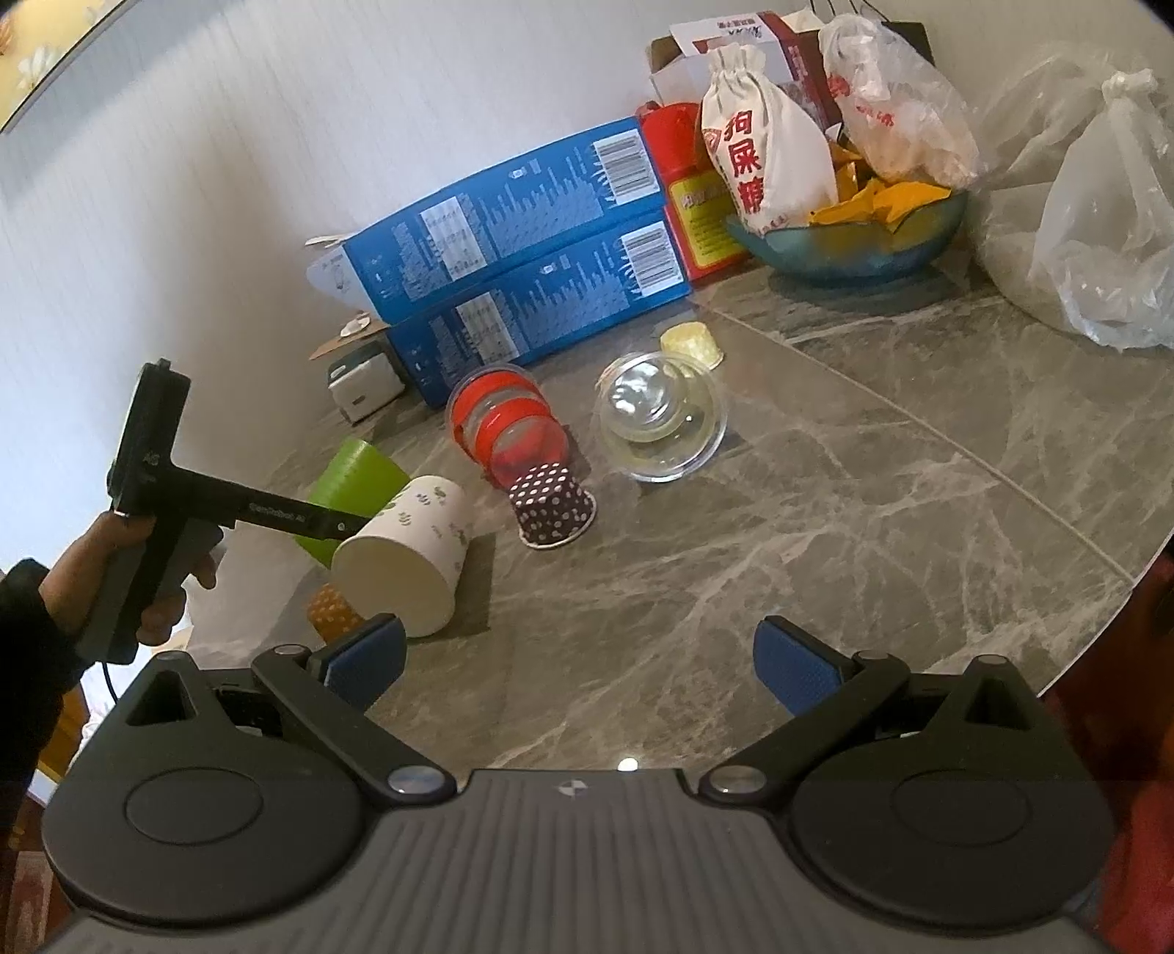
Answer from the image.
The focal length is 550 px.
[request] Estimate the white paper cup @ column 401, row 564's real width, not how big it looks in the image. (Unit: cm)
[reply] 6.3
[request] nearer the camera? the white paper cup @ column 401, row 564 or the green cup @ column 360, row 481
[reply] white paper cup
